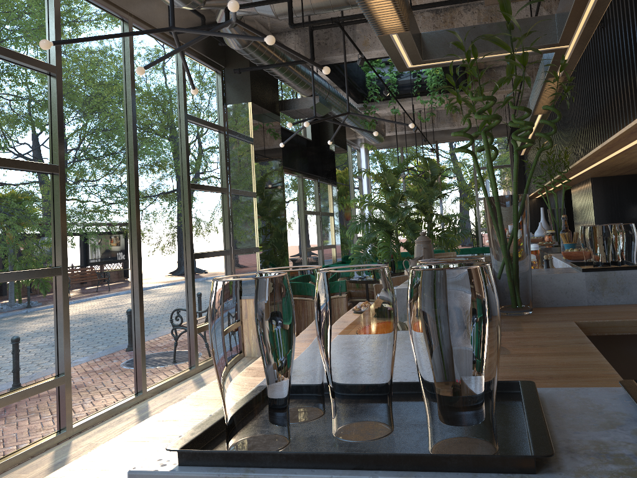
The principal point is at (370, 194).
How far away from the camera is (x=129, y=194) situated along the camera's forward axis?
212 inches

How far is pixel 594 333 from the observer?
2133 mm

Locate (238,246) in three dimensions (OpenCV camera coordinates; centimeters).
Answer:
(-175, 68, 727)

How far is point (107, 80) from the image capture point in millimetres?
5196

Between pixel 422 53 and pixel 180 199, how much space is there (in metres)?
4.26

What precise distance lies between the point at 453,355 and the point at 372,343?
0.12 meters

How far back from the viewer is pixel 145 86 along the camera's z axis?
228 inches

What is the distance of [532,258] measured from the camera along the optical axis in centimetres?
380

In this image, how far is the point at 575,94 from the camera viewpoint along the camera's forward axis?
5848 mm

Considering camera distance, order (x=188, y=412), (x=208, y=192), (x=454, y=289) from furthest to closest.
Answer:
(x=208, y=192)
(x=188, y=412)
(x=454, y=289)

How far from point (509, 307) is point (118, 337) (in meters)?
4.05

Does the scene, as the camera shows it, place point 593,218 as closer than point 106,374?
No

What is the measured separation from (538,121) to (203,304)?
4341 mm

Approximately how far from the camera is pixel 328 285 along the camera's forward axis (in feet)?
2.21

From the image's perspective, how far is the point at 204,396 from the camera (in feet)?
4.76

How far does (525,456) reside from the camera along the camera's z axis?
554mm

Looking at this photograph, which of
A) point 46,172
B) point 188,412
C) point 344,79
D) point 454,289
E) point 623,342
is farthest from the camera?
point 344,79

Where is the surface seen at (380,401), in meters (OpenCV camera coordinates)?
(0.01, 0.25, 0.67)

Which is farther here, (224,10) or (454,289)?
(224,10)

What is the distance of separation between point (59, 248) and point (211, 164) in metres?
2.79

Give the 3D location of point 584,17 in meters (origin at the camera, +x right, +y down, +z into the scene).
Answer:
(0.92, -0.77, 2.39)

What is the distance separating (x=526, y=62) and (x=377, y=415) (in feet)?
6.36

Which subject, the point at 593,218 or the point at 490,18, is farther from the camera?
the point at 593,218
